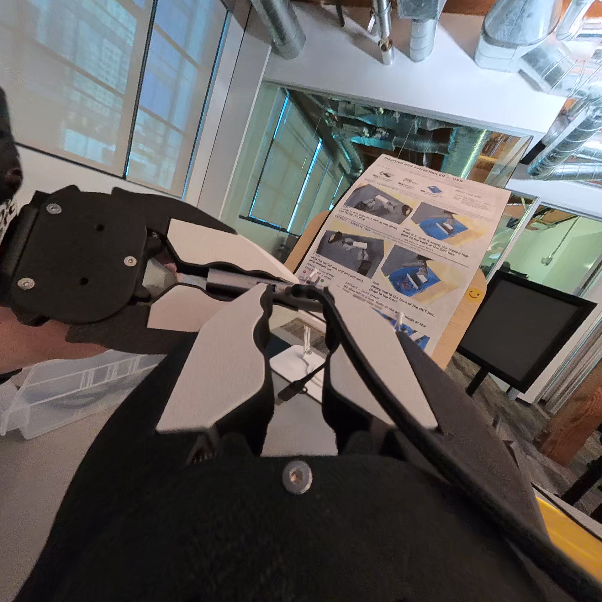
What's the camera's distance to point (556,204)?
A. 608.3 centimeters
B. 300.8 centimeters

B

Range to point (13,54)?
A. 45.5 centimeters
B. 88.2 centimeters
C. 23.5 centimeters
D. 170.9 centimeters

D

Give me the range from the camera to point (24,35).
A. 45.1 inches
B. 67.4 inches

B

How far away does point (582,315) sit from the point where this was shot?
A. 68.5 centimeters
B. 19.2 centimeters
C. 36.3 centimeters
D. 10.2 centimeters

A

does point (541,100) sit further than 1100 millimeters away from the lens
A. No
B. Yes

B

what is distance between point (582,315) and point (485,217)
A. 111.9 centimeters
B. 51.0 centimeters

B

